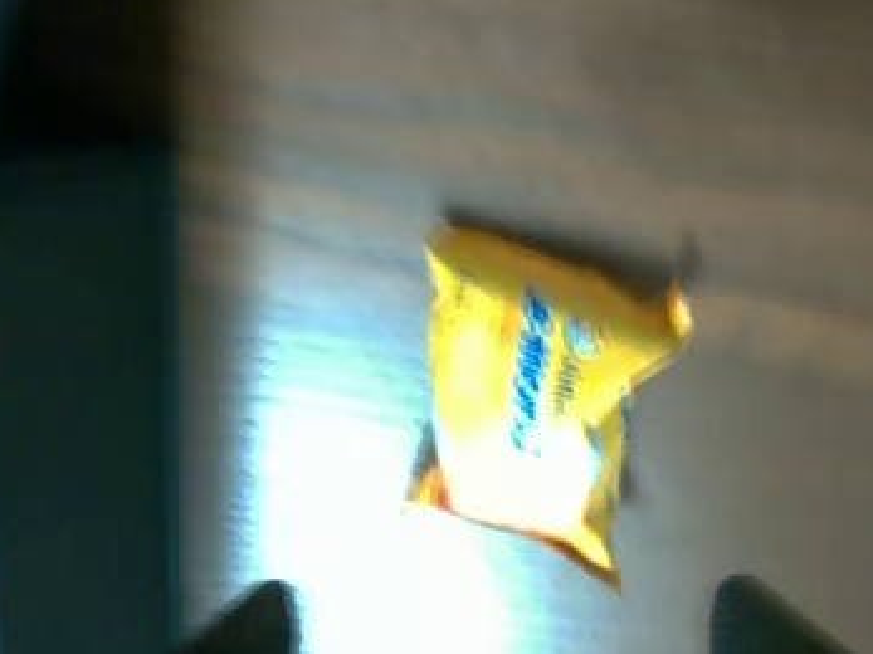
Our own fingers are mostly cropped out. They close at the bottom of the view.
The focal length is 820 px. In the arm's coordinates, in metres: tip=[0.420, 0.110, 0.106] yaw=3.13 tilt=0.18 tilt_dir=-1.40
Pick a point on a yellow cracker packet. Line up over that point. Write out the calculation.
Yellow cracker packet: pixel (547, 343)
Where the gripper would land: (507, 401)
Offset right in the image ≈ 0.008 m
Offset up in the image ≈ 0.012 m
Image right, in the arm's axes = (cos(yaw), sin(yaw)) = (cos(3.13), sin(3.13)) = (-1.000, 0.012)
Image up, in the arm's axes = (-sin(yaw), cos(yaw)) = (-0.012, -1.000)
Move = offset right * image right + offset up * image up = 0.008 * (-1.000, 0.012) + 0.012 * (-0.012, -1.000) = (-0.008, -0.012) m
New position = tip + move = (0.420, 0.110) + (-0.008, -0.012) = (0.412, 0.098) m
Distance to move = sqrt((-0.008)^2 + (-0.012)^2) = 0.014 m
Lined up before the move (within 0.02 m)? 0.014 < 0.02, so yes
